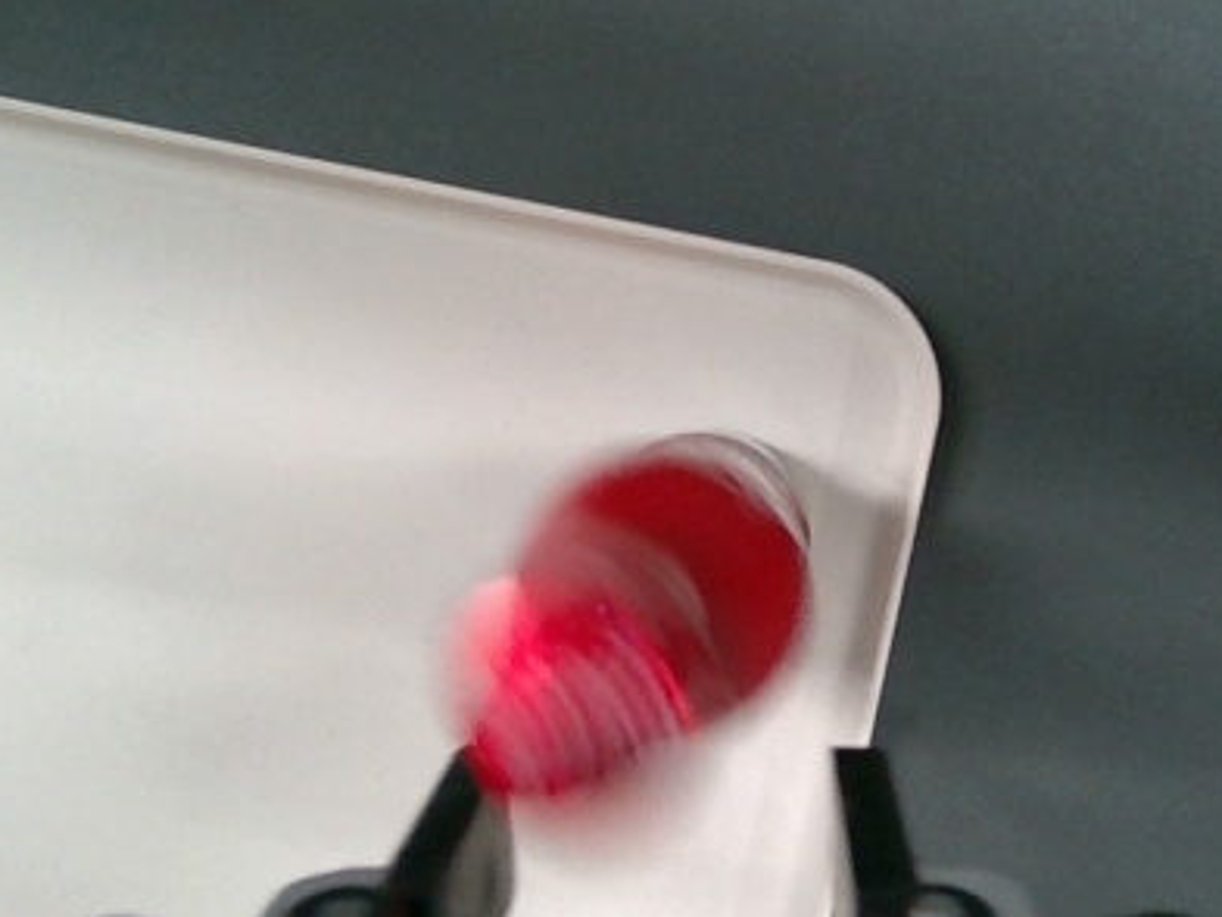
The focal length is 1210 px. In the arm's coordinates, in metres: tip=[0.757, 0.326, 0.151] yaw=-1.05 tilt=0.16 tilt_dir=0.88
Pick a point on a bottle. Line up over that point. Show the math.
Bottle: pixel (640, 628)
Where the gripper would land: (730, 618)
Gap right in the picture ≈ 0.001 m
Gap up in the picture ≈ 0.026 m
Picture right, in the arm's axes = (cos(yaw), sin(yaw)) = (cos(-1.05), sin(-1.05)) = (0.498, -0.867)
Picture up, in the arm's axes = (-sin(yaw), cos(yaw)) = (0.867, 0.498)
Move = gap right · picture right + gap up · picture up = 0.001 · (0.498, -0.867) + 0.026 · (0.867, 0.498) = (0.023, 0.012) m
Target = tip + move = (0.757, 0.326) + (0.023, 0.012) = (0.780, 0.338) m
Distance to move = √(0.023² + 0.012²) = 0.026 m
Lined up to begin with (within 0.02 m)? 0.026 ≥ 0.02, so no
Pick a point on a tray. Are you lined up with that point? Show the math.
Tray: pixel (123, 519)
Where the gripper would land: (730, 618)
Gap right in the picture ≈ -0.161 m
Gap up in the picture ≈ 0.028 m
Picture right, in the arm's axes = (cos(yaw), sin(yaw)) = (cos(-1.05), sin(-1.05)) = (0.498, -0.867)
Picture up, in the arm's axes = (-sin(yaw), cos(yaw)) = (0.867, 0.498)
Move = gap right · picture right + gap up · picture up = -0.161 · (0.498, -0.867) + 0.028 · (0.867, 0.498) = (-0.056, 0.154) m
Target = tip + move = (0.757, 0.326) + (-0.056, 0.154) = (0.701, 0.480) m
Distance to move = √((-0.056)² + 0.154²) = 0.164 m
Lined up (within 0.02 m)? 0.164 ≥ 0.02, so no
